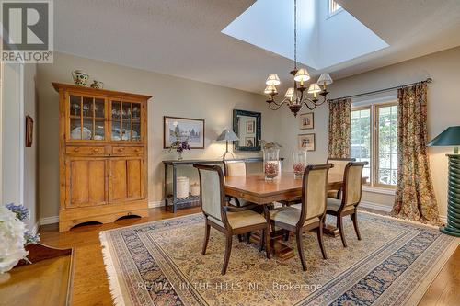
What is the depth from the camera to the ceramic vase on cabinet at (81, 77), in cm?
302.3
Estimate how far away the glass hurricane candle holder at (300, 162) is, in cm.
285.2
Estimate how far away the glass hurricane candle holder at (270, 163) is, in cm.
257.5
